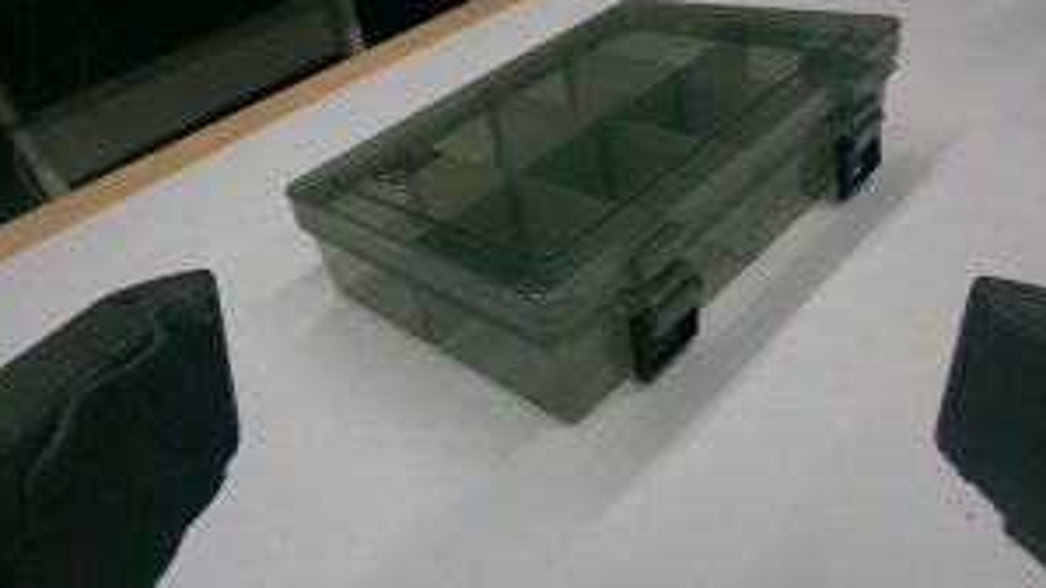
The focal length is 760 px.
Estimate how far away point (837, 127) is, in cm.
26.5
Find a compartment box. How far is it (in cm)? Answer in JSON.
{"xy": [550, 215], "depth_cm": 24.5}
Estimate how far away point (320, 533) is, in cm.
21.0
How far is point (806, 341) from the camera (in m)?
0.234
